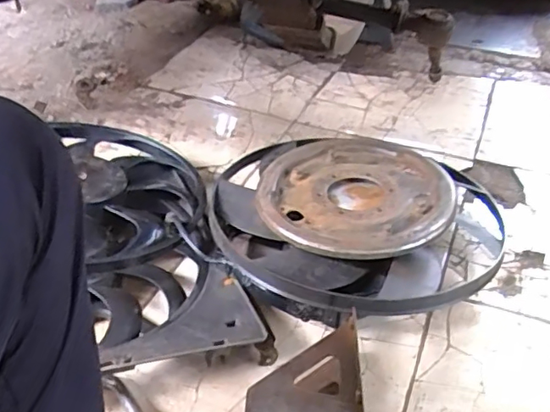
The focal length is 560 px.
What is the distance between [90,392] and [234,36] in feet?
3.80

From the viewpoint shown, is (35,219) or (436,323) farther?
(436,323)

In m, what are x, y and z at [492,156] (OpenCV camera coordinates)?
(0.428, -0.098, 1.073)

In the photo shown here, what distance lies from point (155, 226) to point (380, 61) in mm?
813

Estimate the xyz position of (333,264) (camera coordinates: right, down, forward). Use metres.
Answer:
(0.080, 0.080, 0.756)

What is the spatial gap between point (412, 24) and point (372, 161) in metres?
0.30

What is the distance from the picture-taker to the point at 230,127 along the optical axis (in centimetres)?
120.6

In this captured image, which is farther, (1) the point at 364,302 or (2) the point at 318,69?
(2) the point at 318,69

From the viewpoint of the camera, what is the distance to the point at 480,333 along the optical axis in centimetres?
76.4

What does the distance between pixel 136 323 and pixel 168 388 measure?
116 millimetres

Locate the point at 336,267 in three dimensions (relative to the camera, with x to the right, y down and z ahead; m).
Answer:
(0.085, 0.084, 0.754)

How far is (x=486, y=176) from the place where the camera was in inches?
41.17

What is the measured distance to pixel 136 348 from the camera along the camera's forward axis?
67.6 cm

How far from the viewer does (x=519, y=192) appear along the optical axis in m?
0.98

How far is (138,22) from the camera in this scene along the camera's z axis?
5.100 feet

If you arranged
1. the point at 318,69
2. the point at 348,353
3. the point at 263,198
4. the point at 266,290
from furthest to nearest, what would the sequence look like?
the point at 318,69 > the point at 263,198 > the point at 266,290 > the point at 348,353

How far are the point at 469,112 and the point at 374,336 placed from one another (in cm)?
62.7

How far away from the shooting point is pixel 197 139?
1174 millimetres

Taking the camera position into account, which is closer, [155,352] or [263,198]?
[155,352]

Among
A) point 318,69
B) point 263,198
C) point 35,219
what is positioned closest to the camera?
point 35,219

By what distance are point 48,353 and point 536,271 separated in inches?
28.03

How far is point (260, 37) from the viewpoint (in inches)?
57.47

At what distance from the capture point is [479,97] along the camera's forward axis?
3.986ft
